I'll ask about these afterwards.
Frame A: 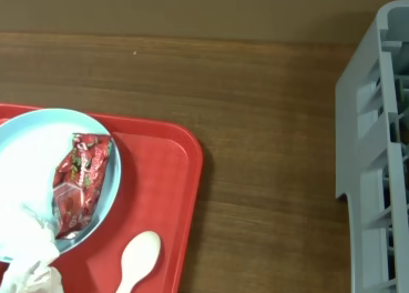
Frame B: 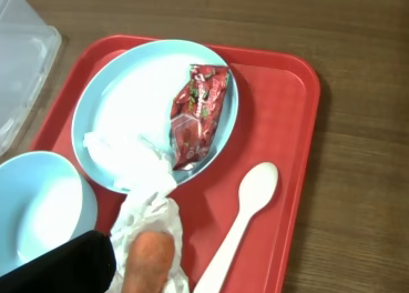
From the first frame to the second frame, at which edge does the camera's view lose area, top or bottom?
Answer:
top
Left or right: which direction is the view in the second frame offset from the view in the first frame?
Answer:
left
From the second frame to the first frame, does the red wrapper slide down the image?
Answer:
yes
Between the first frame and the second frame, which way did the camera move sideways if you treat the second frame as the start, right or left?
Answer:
right
